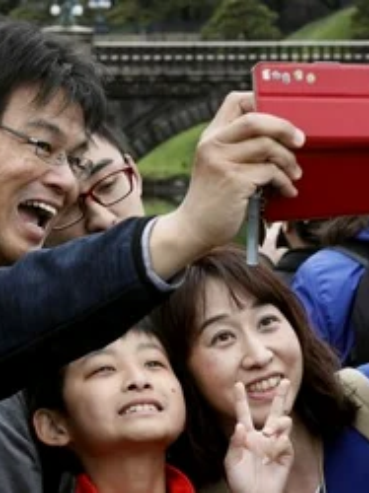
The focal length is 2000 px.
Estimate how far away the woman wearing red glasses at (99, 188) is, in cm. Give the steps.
Edges: (107, 127), (54, 246)
Physical span ~ 21.0 cm
Apparent span = sqrt((107 - 54)**2 + (246 - 127)**2) = 130 px
Distance = focal length * physical span / apparent span = 2000 * 21.0 / 130 = 323.1 cm
